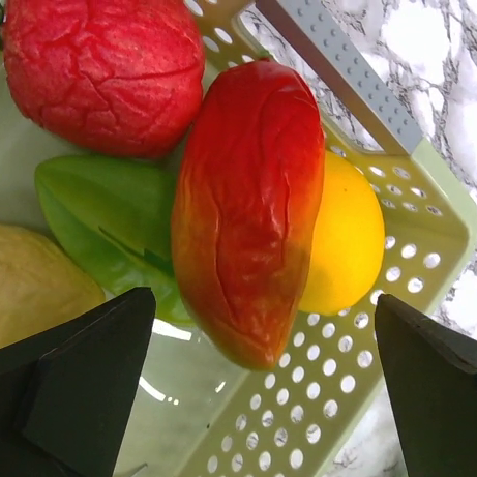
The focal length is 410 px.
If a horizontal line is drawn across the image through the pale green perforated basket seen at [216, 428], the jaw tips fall above it.
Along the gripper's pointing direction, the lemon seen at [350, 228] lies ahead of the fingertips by 4.4 centimeters.
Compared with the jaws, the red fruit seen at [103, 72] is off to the left.
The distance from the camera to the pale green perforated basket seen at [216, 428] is 24.8 centimeters.
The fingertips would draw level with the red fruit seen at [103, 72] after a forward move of 4.4 centimeters.
